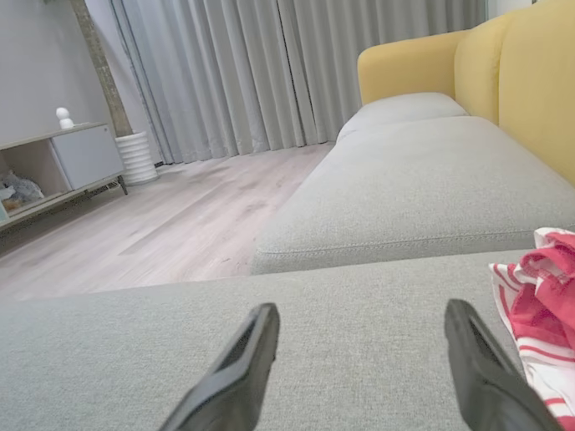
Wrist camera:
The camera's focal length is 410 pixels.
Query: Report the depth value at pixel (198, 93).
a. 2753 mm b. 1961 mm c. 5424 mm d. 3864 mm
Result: d
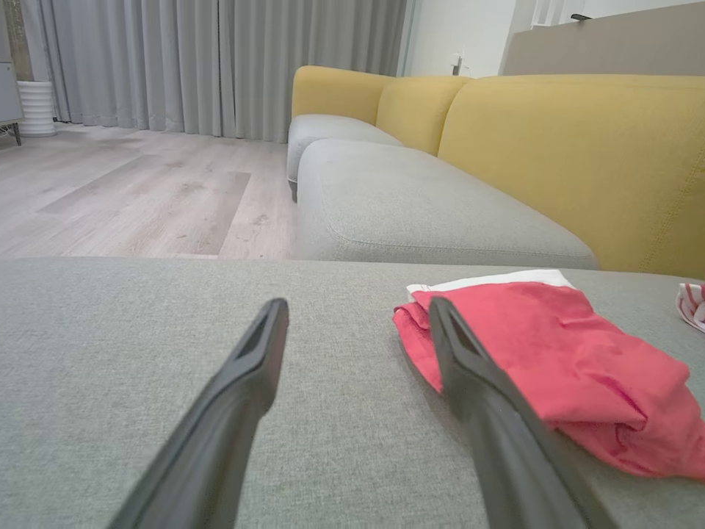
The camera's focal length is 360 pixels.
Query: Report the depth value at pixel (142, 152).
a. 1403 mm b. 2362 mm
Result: b
